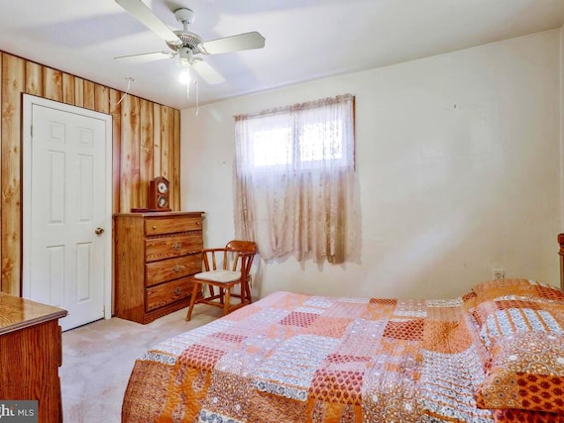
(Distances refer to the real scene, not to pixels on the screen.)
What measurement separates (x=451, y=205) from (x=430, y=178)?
0.94 feet

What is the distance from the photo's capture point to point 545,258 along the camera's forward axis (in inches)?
93.7

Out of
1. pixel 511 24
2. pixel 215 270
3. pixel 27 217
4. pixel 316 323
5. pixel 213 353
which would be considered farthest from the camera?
pixel 215 270

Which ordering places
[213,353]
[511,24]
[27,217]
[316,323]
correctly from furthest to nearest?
[27,217], [511,24], [316,323], [213,353]

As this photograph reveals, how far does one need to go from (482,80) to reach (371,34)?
102 cm

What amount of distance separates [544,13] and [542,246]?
5.43 feet

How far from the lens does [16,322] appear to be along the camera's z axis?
1.05 m

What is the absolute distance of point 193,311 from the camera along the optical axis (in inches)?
137

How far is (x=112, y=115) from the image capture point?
343 centimetres

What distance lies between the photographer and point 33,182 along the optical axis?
2.80 m

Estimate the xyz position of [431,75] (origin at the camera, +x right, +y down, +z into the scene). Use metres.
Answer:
(1.31, -1.19, 2.74)

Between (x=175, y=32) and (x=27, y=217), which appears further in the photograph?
(x=27, y=217)

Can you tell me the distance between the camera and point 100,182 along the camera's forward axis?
331cm

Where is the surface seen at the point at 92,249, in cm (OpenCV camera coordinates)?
(-194, 39, 326)

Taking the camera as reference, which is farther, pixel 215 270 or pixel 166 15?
pixel 215 270

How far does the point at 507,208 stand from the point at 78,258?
3893 millimetres

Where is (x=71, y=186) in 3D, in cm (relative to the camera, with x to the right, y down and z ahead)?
(-203, -24, 308)

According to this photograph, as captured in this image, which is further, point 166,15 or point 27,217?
point 27,217

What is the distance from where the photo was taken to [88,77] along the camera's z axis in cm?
314

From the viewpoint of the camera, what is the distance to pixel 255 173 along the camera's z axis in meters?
3.50

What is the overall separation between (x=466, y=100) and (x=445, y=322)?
1.88 m

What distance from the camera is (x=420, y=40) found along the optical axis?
8.05 feet

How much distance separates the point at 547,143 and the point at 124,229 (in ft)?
12.7
